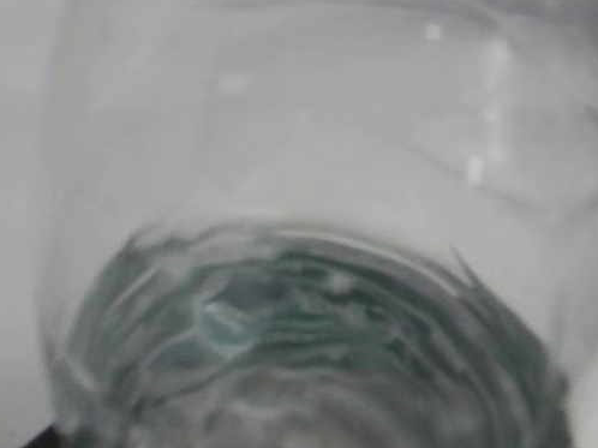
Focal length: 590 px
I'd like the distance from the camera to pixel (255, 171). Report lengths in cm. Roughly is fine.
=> 30
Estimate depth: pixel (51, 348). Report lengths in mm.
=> 192
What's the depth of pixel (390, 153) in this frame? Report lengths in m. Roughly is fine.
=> 0.32
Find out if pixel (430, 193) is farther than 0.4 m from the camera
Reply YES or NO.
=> NO
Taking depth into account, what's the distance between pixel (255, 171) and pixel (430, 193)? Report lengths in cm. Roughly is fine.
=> 9
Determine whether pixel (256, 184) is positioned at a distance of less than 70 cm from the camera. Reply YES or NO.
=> YES
